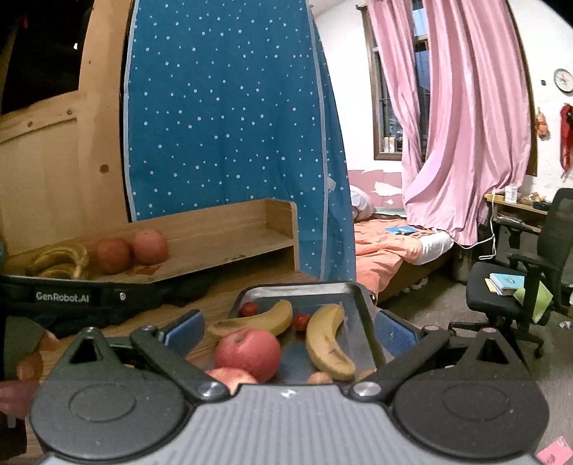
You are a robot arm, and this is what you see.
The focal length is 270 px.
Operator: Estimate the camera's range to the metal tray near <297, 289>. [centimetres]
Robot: 43.2 cm
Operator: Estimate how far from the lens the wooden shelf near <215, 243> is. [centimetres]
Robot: 49.8 cm
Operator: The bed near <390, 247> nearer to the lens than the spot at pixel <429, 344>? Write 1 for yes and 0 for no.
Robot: 0
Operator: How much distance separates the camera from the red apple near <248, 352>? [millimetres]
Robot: 232 mm
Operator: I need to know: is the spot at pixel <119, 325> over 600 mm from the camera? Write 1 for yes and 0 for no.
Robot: 0
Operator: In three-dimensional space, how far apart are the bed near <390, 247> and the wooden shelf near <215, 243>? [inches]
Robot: 47.0 in
